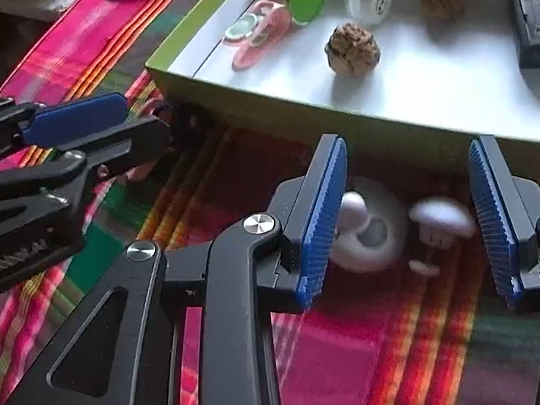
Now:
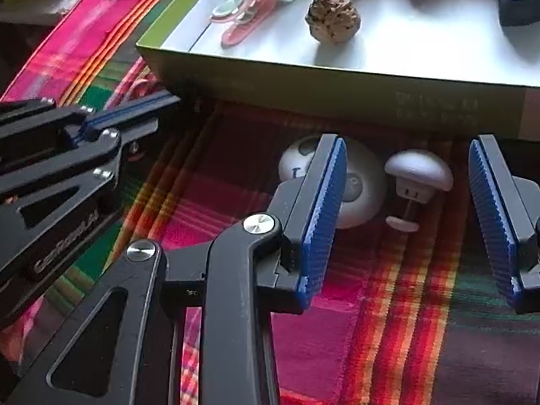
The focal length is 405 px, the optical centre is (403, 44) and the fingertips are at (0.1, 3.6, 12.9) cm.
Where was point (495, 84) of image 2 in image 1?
[517, 137]
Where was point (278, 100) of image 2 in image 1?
[293, 133]
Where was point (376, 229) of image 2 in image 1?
[399, 272]
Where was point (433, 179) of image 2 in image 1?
[456, 226]
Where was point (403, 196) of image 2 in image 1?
[426, 243]
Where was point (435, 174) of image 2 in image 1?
[457, 222]
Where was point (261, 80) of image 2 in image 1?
[277, 114]
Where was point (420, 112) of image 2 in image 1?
[442, 158]
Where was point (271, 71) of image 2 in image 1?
[289, 106]
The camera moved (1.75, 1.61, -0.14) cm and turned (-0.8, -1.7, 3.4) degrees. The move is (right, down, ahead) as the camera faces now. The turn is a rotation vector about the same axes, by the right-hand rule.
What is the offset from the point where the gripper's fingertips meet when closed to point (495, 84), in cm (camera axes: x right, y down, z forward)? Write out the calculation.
Match in image 1: (517, 137)
Lens distortion: too large to triangulate
Depth: about 14.2 cm
Right of the camera = (x - centre x) * depth / focal length = (495 - 403) * 14.2 / 405 = 3.2 cm
Down from the camera = (y - centre y) * depth / focal length = (84 - 44) * 14.2 / 405 = 1.4 cm
Offset = (right, down, depth) - fingertips = (3.2, 1.4, 14.2) - (0.1, 3.6, 12.9) = (3.1, -2.2, 1.3) cm
Between the fingers? no
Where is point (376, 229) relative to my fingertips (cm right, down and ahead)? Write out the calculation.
Match in image 1: (399, 272)
Lens distortion: large, but it has little effect on this depth
Corrected for the turn = (399, 272) rotated by (0.8, 1.7, -3.4) degrees = (424, 264)
Disparity in x = 424 - 376 = 48 px
Pixels from centre = 424 - 403 = 21 px
Depth = (focal length * move right - pixels from centre * move ahead) / disparity = (405 * 1.75 - 21 * (-0.14)) / 48 = (708.75 - (-2.94)) / 48 = 711.69 / 48 = 14.8 cm
Right of the camera: about -1.1 cm
Down from the camera: about 7.3 cm
Offset = (right, down, depth) - fingertips = (-1.1, 7.3, 14.8) - (0.1, 3.6, 12.9) = (-1.2, 3.7, 1.9) cm
Between the fingers? no
